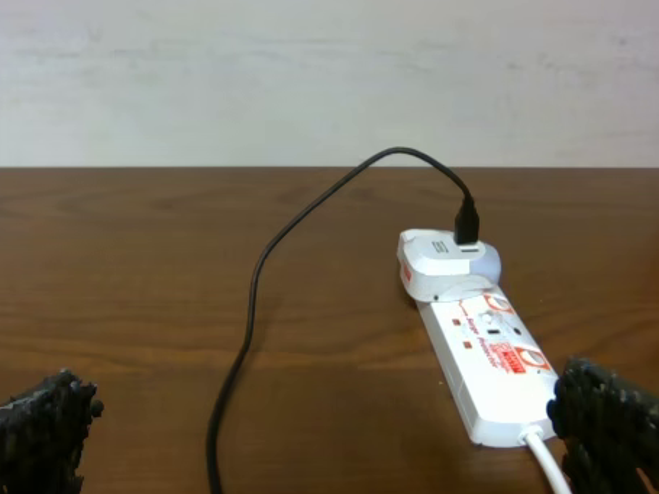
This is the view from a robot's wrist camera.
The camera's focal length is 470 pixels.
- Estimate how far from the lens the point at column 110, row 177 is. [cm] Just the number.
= 56.6
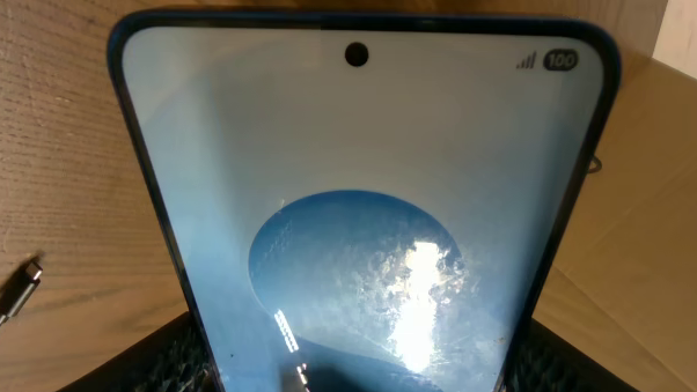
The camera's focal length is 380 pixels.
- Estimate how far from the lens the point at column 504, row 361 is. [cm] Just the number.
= 8.5
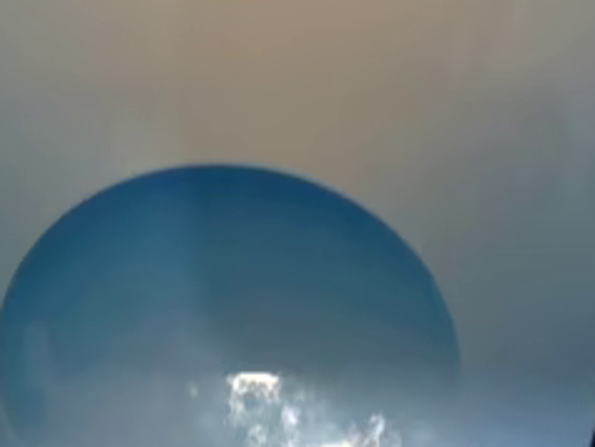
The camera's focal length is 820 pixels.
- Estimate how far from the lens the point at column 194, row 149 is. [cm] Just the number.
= 7.1
